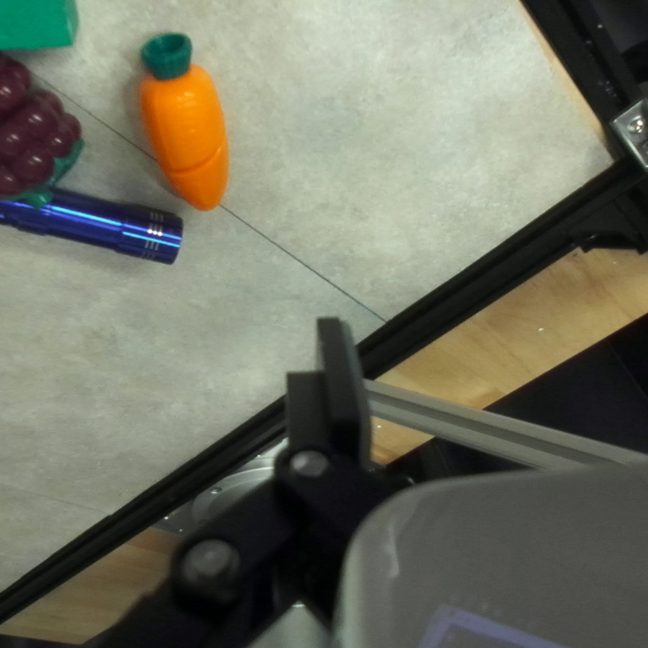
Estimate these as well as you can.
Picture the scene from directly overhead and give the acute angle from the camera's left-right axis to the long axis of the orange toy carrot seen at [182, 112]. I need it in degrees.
83 degrees
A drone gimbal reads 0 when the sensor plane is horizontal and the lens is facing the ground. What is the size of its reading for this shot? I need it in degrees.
48 degrees
